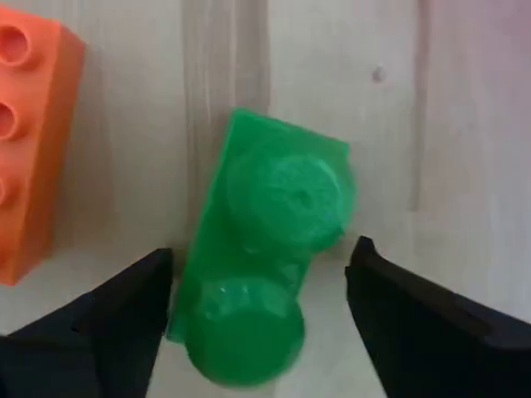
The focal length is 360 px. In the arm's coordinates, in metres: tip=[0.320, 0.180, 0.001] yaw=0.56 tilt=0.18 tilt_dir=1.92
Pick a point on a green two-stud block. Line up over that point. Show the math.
Green two-stud block: at (269, 221)
Going straight down, the gripper lands at: (255, 261)
Offset right in the image ≈ -0.002 m
Offset up in the image ≈ 0.020 m
Image right, in the arm's axes = (cos(yaw), sin(yaw)) = (cos(0.56), sin(0.56)) = (0.847, 0.531)
Image up, in the arm's axes = (-sin(yaw), cos(yaw)) = (-0.531, 0.847)
Move = offset right × image right + offset up × image up = -0.002 × (0.847, 0.531) + 0.020 × (-0.531, 0.847) = (-0.012, 0.016) m
New position = tip + move = (0.320, 0.180) + (-0.012, 0.016) = (0.308, 0.196) m
Distance to move = √((-0.012)² + 0.016²) = 0.02000 m
Lined up before moving (within 0.02 m)? 0.02000 ≥ 0.02, so no
